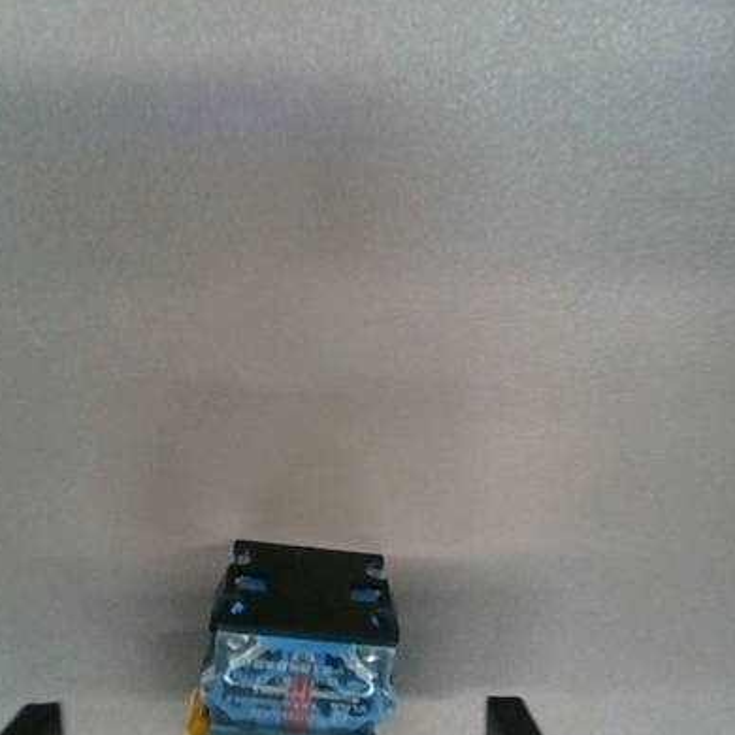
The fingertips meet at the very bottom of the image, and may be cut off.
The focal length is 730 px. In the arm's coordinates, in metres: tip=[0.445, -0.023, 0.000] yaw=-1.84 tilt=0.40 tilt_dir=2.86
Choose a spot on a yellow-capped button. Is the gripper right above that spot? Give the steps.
Yellow-capped button: pixel (291, 698)
Spot straight below the gripper: (278, 717)
Offset right in the image ≈ 0.004 m
Offset up in the image ≈ 0.025 m
Image right, in the arm's axes = (cos(yaw), sin(yaw)) = (cos(-1.84), sin(-1.84)) = (-0.266, -0.964)
Image up, in the arm's axes = (-sin(yaw), cos(yaw)) = (0.964, -0.266)
Move = offset right · image right + offset up · image up = 0.004 · (-0.266, -0.964) + 0.025 · (0.964, -0.266) = (0.023, -0.011) m
New position = tip + move = (0.445, -0.023) + (0.023, -0.011) = (0.468, -0.034) m
Length of the move = √(0.023² + (-0.011)²) = 0.025 m
Lined up (within 0.02 m)? 0.025 ≥ 0.02, so no
